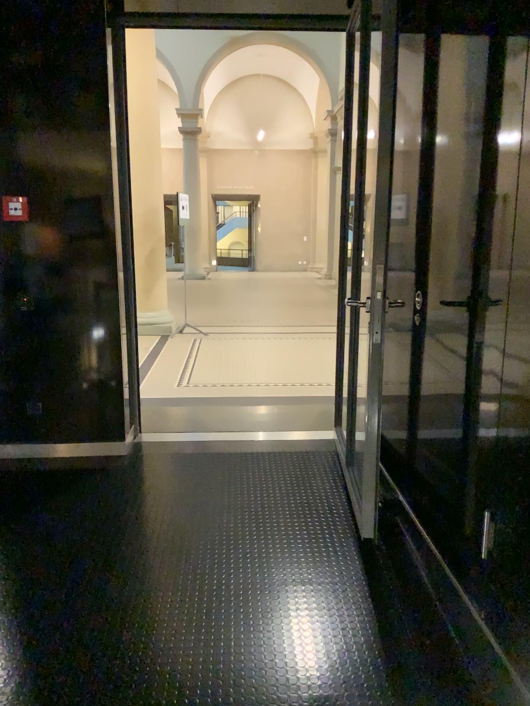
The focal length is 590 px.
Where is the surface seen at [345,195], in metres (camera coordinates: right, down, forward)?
(0.41, -0.75, 2.96)

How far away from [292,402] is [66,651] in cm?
280

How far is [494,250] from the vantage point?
2.35 metres

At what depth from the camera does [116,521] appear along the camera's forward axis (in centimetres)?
286

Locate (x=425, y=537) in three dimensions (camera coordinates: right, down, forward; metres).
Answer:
(0.68, 0.81, 2.46)

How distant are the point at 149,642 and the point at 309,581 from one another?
682 millimetres

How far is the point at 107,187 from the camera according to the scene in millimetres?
3281

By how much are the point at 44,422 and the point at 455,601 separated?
256 cm

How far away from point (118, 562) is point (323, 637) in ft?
3.12

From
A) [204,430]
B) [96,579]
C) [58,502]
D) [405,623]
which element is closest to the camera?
[405,623]

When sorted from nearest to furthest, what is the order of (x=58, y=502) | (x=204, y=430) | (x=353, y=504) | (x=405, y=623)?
(x=405, y=623)
(x=353, y=504)
(x=58, y=502)
(x=204, y=430)

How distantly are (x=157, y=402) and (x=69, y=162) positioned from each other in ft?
6.62

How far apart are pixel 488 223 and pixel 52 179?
232 centimetres

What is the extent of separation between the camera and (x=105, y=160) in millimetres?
3256

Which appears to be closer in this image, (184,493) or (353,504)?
(353,504)

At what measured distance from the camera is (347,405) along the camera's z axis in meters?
3.20

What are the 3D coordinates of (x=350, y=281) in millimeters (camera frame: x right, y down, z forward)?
(448, -330, 3029)

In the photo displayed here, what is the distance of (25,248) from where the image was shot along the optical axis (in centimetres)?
333

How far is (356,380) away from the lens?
3123 millimetres

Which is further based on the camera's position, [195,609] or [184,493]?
[184,493]

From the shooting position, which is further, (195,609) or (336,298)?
(336,298)

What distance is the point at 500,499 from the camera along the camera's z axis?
1.80m

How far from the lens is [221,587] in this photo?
7.80ft
